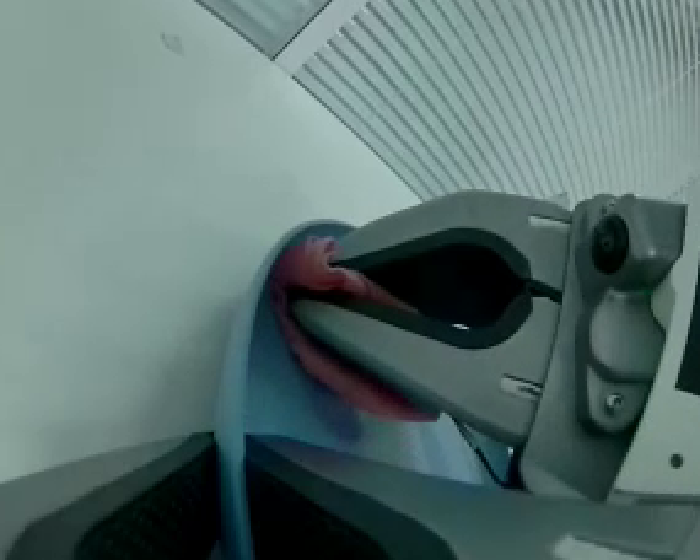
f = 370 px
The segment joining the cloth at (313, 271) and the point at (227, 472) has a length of 80 mm.
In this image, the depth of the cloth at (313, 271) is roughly 145 mm.
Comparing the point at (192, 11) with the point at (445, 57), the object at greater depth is the point at (445, 57).
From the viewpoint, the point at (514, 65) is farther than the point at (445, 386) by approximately 396 mm.
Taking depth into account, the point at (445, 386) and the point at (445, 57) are 505 mm apart.
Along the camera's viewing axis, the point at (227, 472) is 91 mm out.
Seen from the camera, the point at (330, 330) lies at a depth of 140 mm.
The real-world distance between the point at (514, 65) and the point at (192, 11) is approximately 462 mm.
